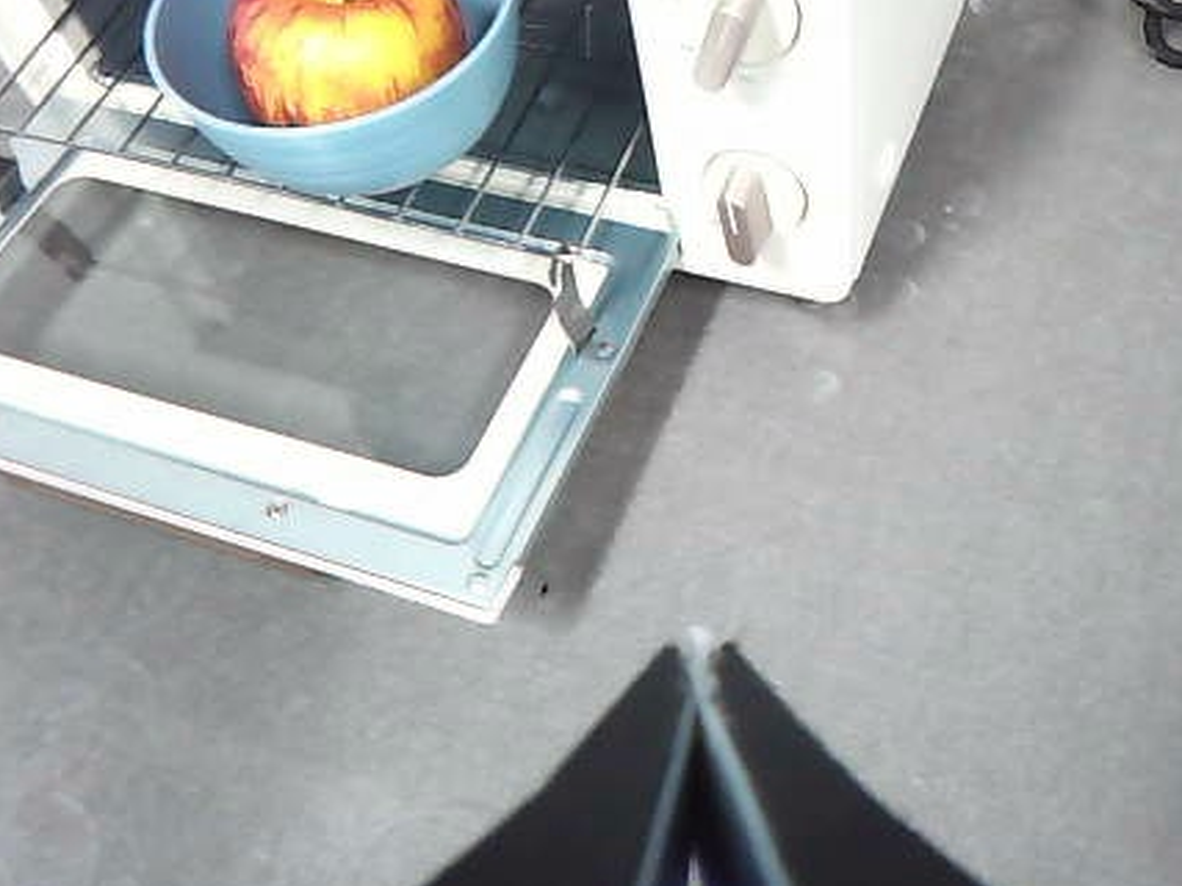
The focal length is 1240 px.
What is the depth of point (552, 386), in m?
0.427
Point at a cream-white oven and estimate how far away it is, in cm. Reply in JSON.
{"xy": [173, 339], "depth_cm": 50.7}
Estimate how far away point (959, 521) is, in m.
0.431
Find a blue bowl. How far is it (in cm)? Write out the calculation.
Location: (388, 148)
Edges: (145, 37), (516, 37)
Span in pixels = 516 - 145 = 371 px
Real span ≈ 11.4 cm
Depth = focal length · real span / span in pixels = 1240 · 11.4 / 371 = 38.1 cm
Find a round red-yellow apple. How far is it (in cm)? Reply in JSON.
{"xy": [344, 23], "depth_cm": 37.5}
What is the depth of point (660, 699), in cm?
11.2
